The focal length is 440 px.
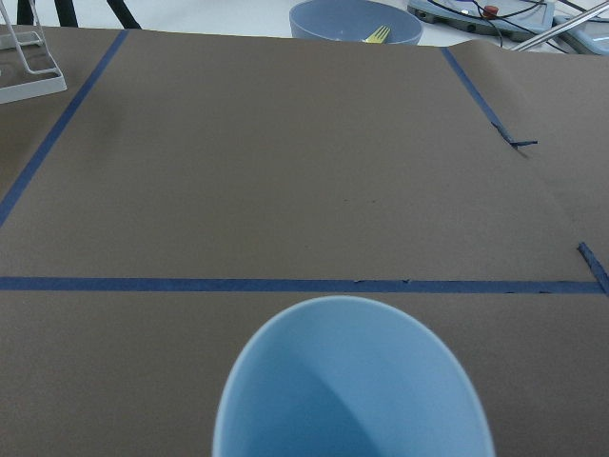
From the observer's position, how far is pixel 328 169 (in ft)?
1.176

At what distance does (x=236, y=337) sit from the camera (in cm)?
24.1

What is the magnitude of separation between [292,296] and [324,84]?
0.929 feet

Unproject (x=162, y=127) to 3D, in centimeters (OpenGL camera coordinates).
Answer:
(-12.4, 9.1, -38.6)

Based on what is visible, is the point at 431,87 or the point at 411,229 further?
the point at 431,87

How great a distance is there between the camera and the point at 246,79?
1.516ft

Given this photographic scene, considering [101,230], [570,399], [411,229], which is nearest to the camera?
[570,399]

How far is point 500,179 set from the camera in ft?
1.201

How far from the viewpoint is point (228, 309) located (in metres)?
0.254

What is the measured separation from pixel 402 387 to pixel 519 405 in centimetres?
9.9

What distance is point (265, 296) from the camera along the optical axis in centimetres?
26.3

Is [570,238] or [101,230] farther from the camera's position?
[570,238]

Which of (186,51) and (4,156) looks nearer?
(4,156)

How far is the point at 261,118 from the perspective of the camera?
40.9cm

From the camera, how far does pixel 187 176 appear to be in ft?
1.110

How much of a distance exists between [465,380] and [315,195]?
207 millimetres

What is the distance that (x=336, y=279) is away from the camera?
275mm

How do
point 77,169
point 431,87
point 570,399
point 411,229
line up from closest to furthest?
point 570,399, point 411,229, point 77,169, point 431,87

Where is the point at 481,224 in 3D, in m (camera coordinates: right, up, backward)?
(0.129, 0.005, -0.324)

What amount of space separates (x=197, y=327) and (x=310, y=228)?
4.09 inches

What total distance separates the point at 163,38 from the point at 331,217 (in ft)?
1.160

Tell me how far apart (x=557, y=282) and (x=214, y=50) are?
423 millimetres

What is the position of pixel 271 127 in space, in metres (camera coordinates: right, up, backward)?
(-0.030, 0.094, -0.399)
